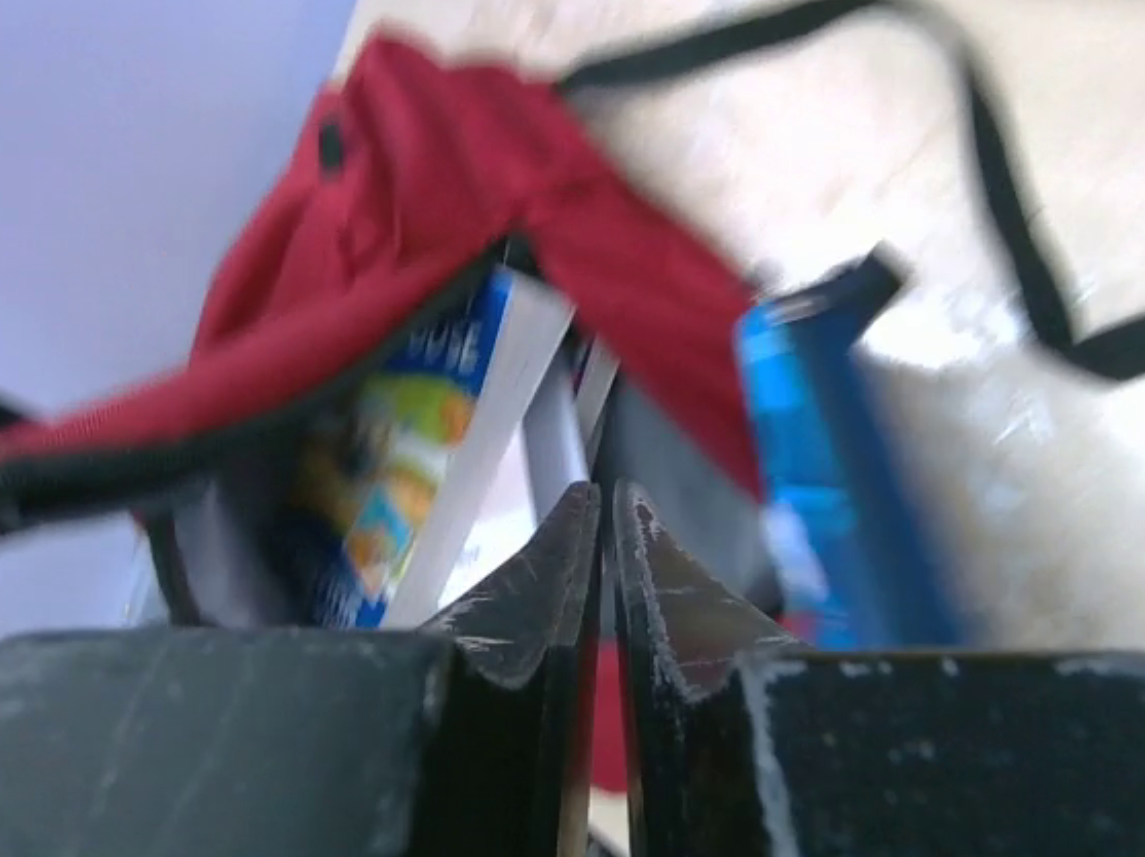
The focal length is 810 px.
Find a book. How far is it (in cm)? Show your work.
Location: (399, 469)
Edges: (298, 597), (559, 349)
Size in pixels = √((559 - 298)² + (597 - 349)²) = 360 px
Physical size ≈ 16.6 cm
Distance = focal length × physical size / size in pixels = 810 × 16.6 / 360 = 37.4 cm
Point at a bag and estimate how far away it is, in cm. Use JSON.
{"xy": [426, 163], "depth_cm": 34.4}
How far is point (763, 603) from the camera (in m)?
0.372
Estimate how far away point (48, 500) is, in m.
0.255
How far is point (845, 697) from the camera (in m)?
0.032
